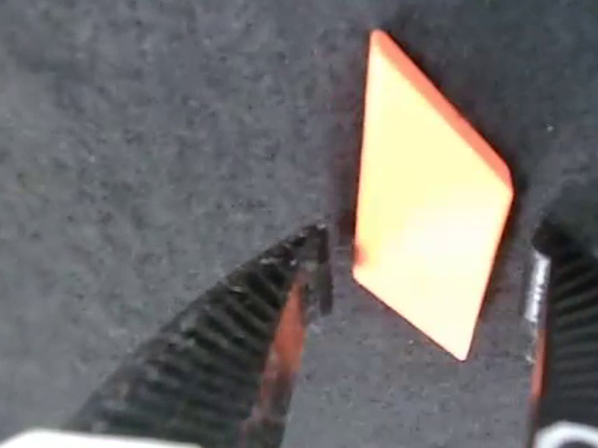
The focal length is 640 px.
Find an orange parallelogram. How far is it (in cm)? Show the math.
Pixel: (436, 188)
Opposite edges: (360, 190), (510, 201)
Size in the image = √((510 - 360)² + (201 - 190)²) = 150 px
Physical size ≈ 2.7 cm
Depth = focal length × physical size / size in the image = 640 × 2.7 / 150 = 11.5 cm
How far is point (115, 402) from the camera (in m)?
0.087
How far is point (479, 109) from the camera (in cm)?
10.8
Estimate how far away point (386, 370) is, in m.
0.159
